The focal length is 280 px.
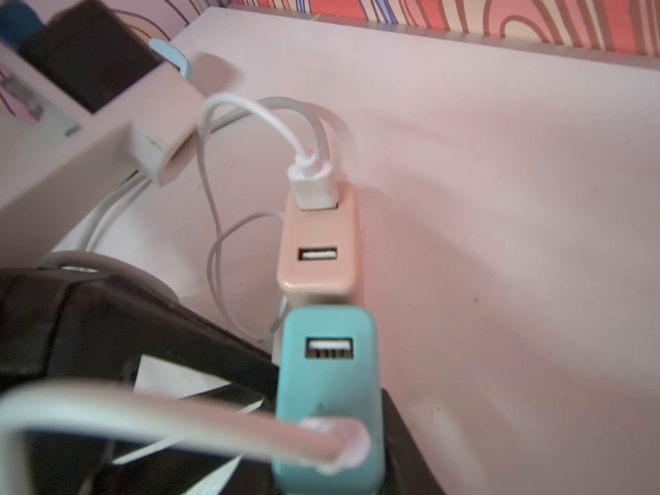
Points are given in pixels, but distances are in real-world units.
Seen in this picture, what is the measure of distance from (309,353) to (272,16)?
1.416 ft

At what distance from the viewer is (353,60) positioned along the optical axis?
26.3 cm

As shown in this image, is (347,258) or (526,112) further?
(526,112)

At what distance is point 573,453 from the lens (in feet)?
0.33

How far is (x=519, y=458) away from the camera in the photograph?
105 millimetres

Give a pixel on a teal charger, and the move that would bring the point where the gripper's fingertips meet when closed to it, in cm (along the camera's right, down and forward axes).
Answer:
[328,385], offset (-0.2, -1.7, -2.3)

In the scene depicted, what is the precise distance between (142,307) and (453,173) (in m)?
0.17

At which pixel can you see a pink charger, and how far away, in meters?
(317, 248), 0.092 meters

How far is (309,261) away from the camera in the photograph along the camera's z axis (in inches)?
3.52

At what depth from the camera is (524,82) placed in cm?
18.8

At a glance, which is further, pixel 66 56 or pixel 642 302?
pixel 642 302

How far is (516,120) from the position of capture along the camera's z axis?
17.6 centimetres

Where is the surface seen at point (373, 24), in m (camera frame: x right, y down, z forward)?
(0.048, -0.231, 0.306)

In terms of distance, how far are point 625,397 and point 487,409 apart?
0.05 m

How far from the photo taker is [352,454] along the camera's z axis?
63 mm

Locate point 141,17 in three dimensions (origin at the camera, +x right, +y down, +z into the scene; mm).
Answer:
(-296, -338, 439)

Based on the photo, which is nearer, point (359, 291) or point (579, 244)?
point (359, 291)

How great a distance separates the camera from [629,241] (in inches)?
4.98

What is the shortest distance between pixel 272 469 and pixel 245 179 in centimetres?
20.2
